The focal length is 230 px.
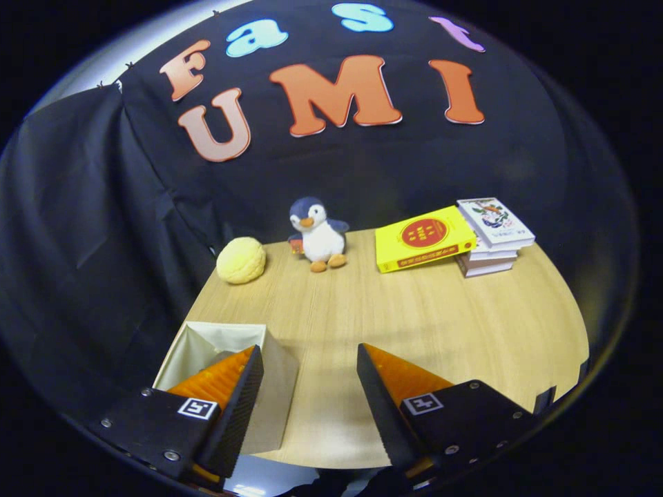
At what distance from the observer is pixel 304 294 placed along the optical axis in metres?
0.579

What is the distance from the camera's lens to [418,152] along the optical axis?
640 mm

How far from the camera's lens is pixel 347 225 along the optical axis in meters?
0.621

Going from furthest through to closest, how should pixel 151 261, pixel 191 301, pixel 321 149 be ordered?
pixel 191 301 → pixel 151 261 → pixel 321 149

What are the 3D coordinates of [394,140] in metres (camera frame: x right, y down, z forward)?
(0.206, -0.392, 0.627)

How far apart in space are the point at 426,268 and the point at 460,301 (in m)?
0.144

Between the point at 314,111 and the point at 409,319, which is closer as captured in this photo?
the point at 409,319

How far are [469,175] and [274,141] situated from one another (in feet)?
2.264

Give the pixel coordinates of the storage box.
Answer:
(216, 345)

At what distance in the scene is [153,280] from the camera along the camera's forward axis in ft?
2.705

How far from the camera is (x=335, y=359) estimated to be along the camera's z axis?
1.334 feet

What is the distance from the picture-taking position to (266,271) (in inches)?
27.18

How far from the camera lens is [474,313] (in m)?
0.413

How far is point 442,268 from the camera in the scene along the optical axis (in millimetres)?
542

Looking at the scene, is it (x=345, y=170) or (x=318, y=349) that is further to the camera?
(x=345, y=170)

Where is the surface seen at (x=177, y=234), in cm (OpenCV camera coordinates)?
(-74.3, -8.9, 92.3)

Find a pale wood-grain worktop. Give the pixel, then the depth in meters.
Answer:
[409,310], 0.468 meters

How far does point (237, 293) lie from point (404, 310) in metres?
0.478

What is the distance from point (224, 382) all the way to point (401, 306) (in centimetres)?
45.5

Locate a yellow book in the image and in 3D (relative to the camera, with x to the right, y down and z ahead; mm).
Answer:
(425, 238), at (246, -32, 559)

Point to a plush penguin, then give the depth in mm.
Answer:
(318, 235), 627 mm
